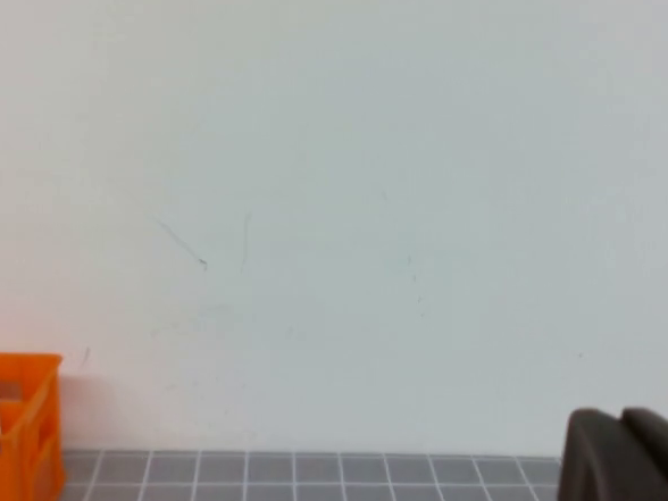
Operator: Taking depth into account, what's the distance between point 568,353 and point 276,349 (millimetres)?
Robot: Estimated: 295 mm.
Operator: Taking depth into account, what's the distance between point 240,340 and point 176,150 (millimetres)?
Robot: Estimated: 189 mm.
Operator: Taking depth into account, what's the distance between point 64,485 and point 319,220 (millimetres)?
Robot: Estimated: 334 mm.
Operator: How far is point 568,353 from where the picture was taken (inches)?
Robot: It's about 27.4 in away.
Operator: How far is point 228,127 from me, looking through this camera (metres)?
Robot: That's 0.609 m.
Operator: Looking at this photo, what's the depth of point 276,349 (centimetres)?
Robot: 67.2 cm, roughly.
